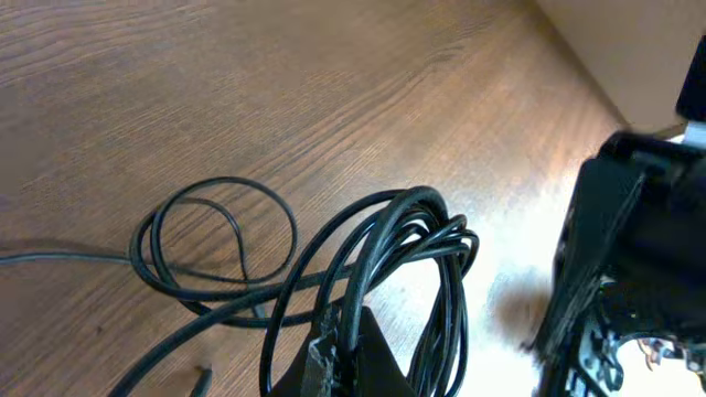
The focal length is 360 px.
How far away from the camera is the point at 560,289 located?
12.6cm

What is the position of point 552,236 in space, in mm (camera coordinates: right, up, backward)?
(260, -49, -467)

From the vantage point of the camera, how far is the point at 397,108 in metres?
0.400

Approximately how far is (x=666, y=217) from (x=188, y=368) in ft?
0.853

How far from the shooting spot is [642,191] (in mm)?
149

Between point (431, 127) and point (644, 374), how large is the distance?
431mm

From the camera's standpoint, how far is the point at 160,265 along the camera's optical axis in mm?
227

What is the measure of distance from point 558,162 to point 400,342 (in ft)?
1.346

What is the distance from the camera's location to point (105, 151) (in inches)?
9.30

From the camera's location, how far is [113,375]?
199 millimetres

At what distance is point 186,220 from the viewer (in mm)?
248

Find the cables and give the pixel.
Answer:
[408, 236]

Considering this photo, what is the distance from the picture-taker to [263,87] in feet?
1.044

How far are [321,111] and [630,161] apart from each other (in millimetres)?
253

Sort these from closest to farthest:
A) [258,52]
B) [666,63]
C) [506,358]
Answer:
[258,52], [506,358], [666,63]

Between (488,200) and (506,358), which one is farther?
(488,200)

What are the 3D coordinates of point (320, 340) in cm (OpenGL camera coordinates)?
(-0.7, -2.9, -7.3)

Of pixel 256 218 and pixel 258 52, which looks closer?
pixel 256 218
